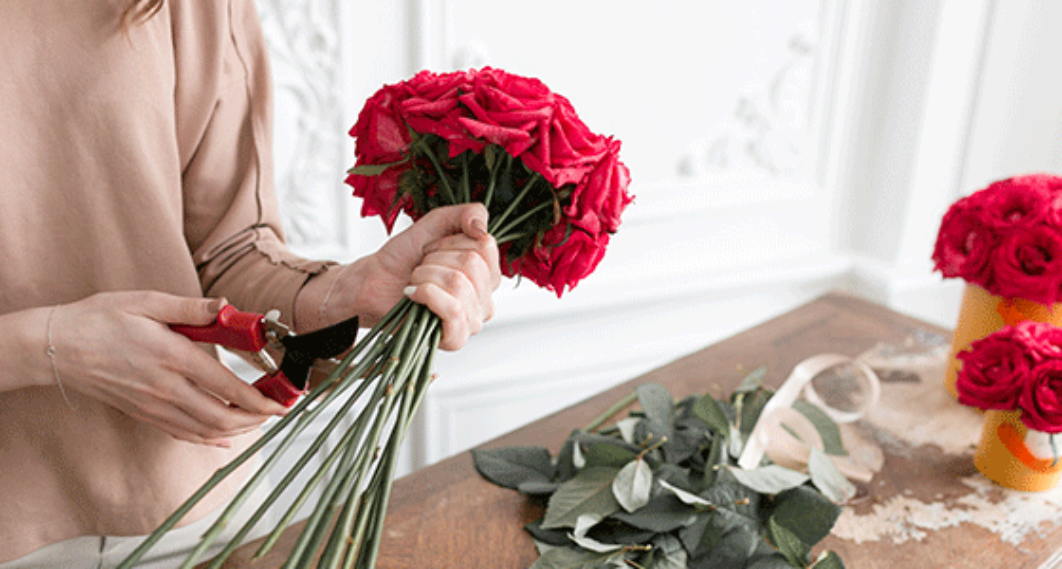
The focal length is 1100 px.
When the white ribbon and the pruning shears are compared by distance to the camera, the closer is the pruning shears.
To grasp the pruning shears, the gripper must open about 0.06 m.
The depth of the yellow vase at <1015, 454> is 1.08 m.
